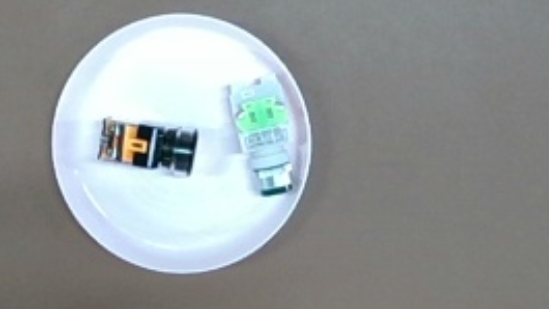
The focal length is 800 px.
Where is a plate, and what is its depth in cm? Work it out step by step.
Location: (162, 71)
Edge pixels: (52, 144), (309, 144)
Size in pixels = 309 − 52 = 257 px
Real size ≈ 18.3 cm
Depth = focal length × real size / size in pixels = 800 × 18.3 / 257 = 57.0 cm
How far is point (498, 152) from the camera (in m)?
0.577
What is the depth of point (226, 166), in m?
0.586
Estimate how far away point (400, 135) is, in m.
0.579
